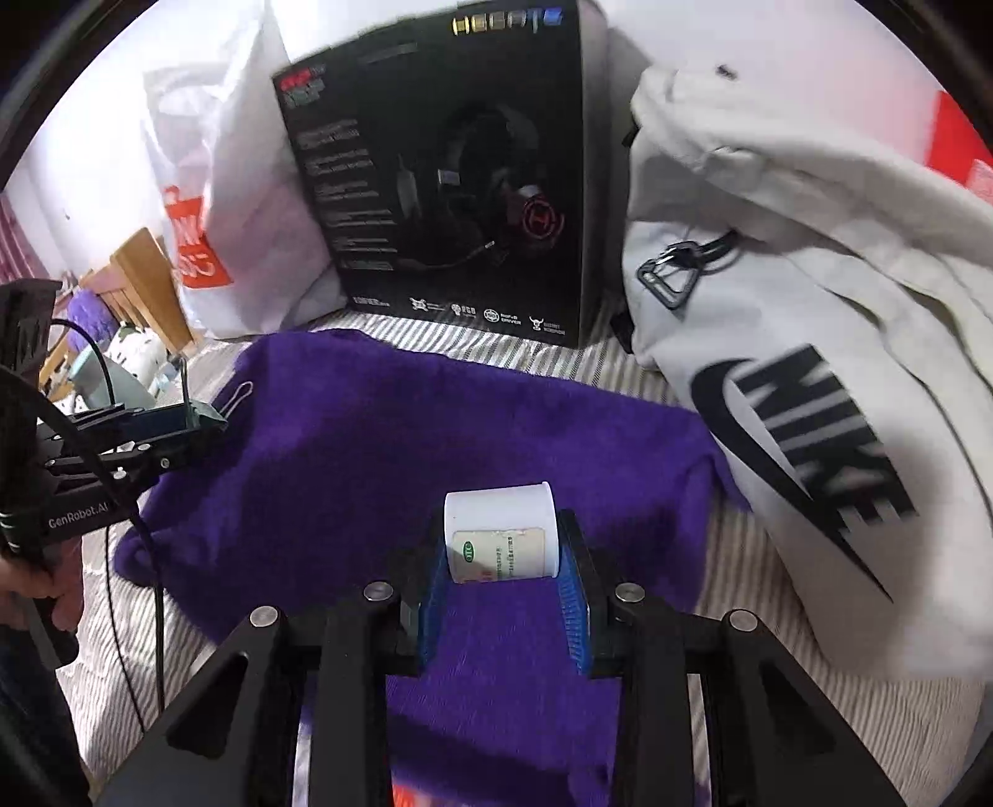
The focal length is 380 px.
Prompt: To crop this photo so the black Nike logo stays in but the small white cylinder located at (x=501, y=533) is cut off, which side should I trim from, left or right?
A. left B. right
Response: A

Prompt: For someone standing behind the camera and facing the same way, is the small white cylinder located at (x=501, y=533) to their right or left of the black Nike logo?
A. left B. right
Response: A

